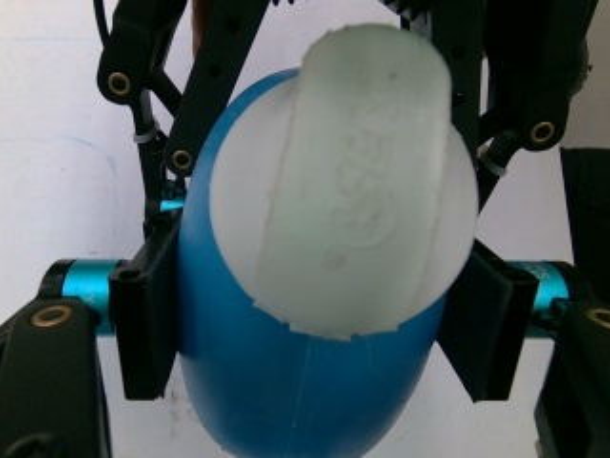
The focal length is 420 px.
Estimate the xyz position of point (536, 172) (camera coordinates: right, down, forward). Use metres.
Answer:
(0.157, -0.038, 0.297)

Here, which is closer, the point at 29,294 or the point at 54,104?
the point at 29,294

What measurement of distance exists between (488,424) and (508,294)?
230 mm

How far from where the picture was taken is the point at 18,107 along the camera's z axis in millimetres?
257

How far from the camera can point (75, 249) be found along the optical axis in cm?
24.8

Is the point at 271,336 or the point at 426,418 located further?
the point at 426,418

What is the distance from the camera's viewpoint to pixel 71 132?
0.849ft

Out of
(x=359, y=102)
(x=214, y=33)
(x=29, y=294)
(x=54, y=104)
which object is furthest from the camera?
(x=54, y=104)

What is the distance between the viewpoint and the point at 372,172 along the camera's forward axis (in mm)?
60

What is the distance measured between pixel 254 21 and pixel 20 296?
0.737 feet

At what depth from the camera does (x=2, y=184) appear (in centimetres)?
24.8

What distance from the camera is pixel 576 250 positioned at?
15.00 inches

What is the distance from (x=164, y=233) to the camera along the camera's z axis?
0.292 ft

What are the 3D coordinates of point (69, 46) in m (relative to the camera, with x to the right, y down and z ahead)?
(-0.161, -0.125, 0.268)

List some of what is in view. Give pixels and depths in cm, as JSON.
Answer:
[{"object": "white cap", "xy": [344, 191], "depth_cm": 6.0}]

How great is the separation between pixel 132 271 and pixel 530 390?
0.919 ft

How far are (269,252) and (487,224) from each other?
10.12 inches

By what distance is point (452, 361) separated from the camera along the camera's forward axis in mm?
96
